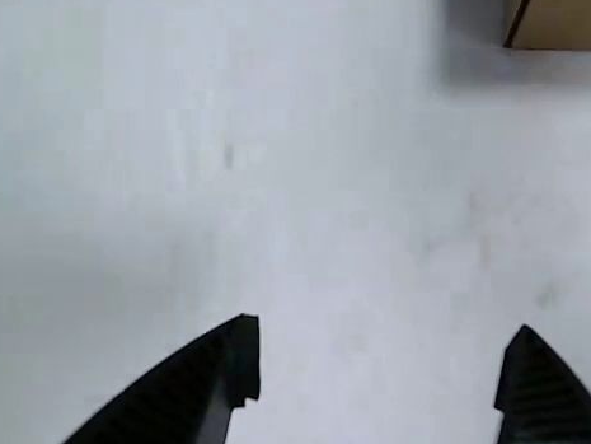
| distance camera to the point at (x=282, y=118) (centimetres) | 28.8 |
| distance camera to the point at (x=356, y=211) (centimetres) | 26.9 |
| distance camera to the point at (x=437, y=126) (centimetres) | 27.8 |
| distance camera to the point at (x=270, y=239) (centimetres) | 27.0 |
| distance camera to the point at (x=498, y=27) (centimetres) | 28.9 |
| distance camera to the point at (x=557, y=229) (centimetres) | 25.7 |
